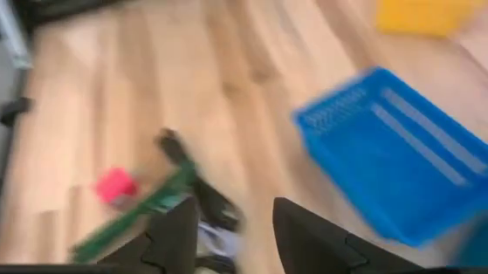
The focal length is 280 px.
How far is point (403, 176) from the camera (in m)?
0.292
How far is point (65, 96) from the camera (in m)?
0.452
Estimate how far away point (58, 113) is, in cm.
43.7
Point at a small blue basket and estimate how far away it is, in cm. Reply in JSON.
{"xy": [403, 160], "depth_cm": 30.0}
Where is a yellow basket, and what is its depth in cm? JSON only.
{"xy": [422, 17], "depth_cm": 35.1}
